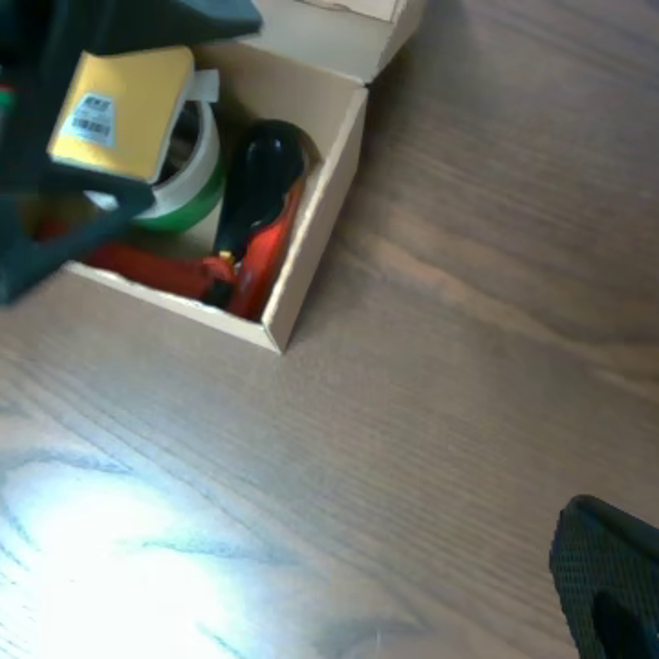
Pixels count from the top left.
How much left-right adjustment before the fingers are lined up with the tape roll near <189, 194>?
left: 4.7 centimeters
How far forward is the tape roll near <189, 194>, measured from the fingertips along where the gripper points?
26.9 centimeters
